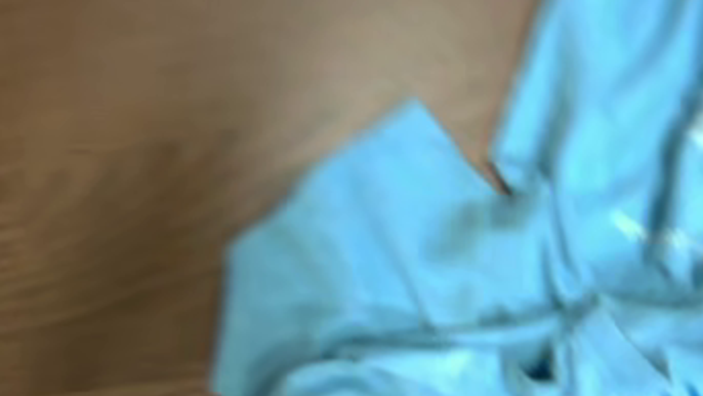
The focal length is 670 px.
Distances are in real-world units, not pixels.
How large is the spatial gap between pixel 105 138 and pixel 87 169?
0.063ft

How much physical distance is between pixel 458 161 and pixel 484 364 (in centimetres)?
10.8

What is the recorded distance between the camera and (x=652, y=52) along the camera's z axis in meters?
0.373

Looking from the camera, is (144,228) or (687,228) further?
(687,228)

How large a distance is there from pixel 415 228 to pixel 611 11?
0.503ft

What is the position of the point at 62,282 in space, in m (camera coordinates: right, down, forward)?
(-0.156, 0.045, 0.344)

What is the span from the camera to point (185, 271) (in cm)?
35.1

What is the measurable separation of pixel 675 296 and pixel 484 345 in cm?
10.3

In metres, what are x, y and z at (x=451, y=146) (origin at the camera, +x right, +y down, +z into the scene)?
(0.052, -0.027, 0.364)

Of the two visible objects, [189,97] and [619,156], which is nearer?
[189,97]

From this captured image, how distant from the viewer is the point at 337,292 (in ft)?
1.183

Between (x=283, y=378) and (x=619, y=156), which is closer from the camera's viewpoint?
(x=283, y=378)

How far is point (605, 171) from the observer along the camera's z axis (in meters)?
0.373

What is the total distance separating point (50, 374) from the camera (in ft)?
1.133

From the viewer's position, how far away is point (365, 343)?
0.353m

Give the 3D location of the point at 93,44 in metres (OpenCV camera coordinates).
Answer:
(-0.135, -0.080, 0.342)

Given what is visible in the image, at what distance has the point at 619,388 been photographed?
1.107ft

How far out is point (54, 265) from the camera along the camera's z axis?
34.4 centimetres

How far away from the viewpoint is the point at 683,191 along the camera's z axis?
1.218ft

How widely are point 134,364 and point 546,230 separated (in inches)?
9.27

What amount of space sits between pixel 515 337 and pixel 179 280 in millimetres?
180
